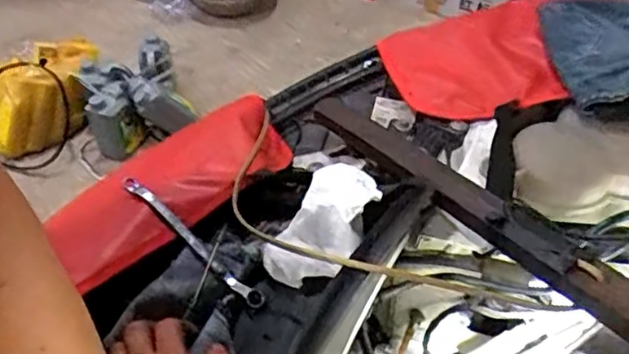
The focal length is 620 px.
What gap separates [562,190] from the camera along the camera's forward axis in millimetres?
578

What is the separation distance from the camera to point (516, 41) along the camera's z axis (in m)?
0.733

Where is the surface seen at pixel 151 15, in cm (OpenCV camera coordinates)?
(-64.2, -63.2, 242.6)

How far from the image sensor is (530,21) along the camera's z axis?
28.94 inches

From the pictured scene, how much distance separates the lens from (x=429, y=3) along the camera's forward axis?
233.8cm

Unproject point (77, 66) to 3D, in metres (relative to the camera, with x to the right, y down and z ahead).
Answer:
(-0.718, -0.335, 1.875)

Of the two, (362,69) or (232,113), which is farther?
(362,69)

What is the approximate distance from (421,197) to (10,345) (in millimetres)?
341

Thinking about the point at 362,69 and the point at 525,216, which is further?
the point at 362,69

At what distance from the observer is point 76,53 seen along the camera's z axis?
6.277 feet

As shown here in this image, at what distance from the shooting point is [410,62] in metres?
0.797

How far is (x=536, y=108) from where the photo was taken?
2.185 feet

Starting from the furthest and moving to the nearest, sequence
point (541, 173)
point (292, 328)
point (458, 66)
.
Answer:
point (458, 66) > point (541, 173) > point (292, 328)

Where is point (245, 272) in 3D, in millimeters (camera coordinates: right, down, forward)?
(-57, 80, 516)

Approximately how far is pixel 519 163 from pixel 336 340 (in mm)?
267

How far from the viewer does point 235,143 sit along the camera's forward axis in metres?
0.618

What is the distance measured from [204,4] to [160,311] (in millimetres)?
2110

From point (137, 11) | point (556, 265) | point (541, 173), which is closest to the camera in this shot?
point (556, 265)

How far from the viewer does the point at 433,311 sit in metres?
0.638

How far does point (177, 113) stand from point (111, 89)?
0.212 meters

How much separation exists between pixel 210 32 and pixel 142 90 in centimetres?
58.2

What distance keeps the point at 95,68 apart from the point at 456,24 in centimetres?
137.3

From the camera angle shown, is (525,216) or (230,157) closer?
(525,216)
